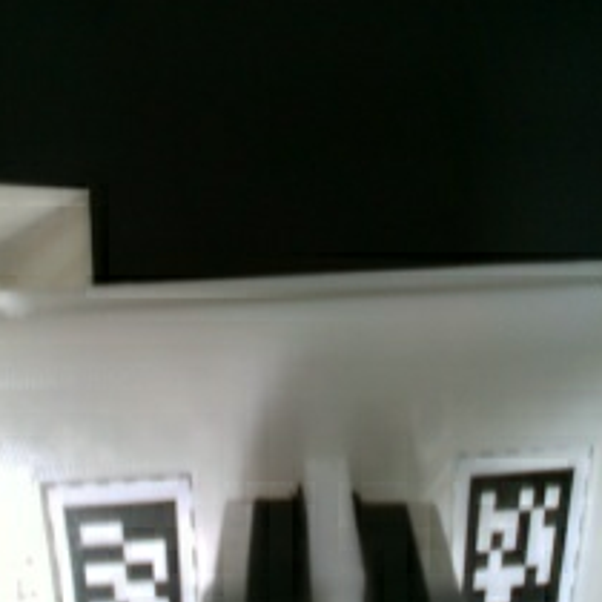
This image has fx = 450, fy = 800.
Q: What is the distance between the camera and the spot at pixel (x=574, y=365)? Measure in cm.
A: 8.6
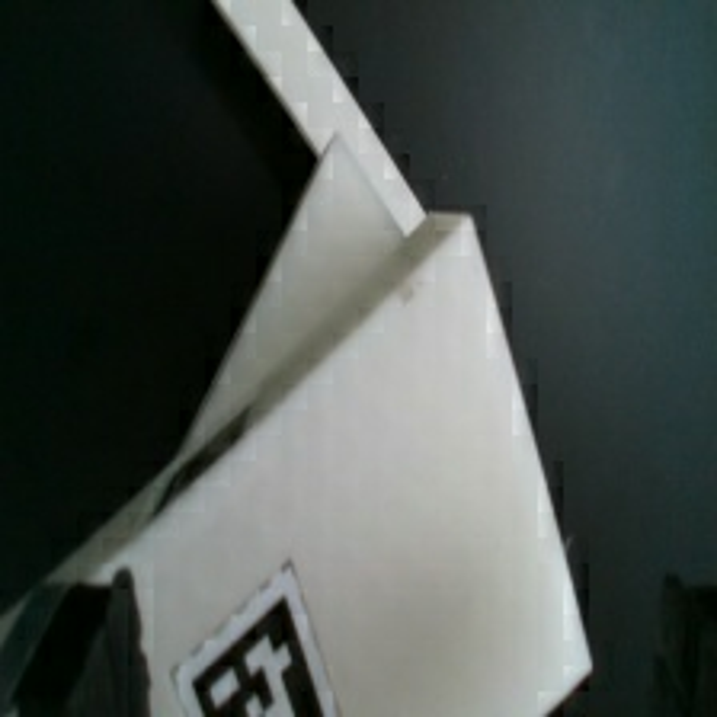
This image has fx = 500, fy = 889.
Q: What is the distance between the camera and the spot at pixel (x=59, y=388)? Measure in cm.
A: 24.4
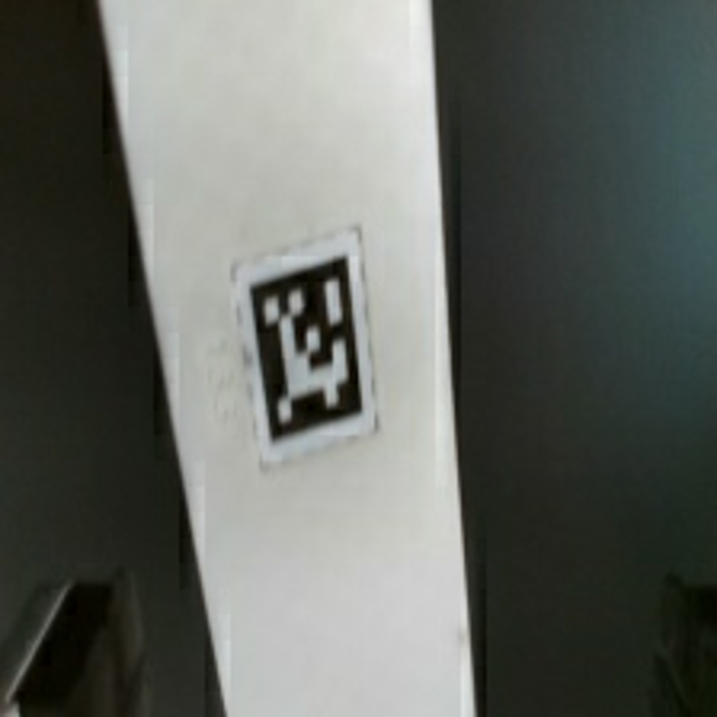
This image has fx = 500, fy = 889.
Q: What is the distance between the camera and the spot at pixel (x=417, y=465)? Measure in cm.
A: 10.9
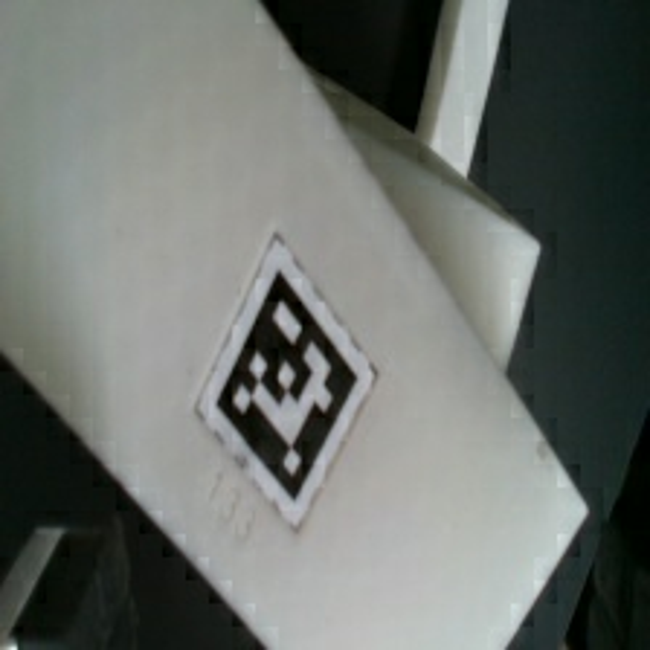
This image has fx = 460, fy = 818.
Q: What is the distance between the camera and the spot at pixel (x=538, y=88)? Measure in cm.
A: 25.0
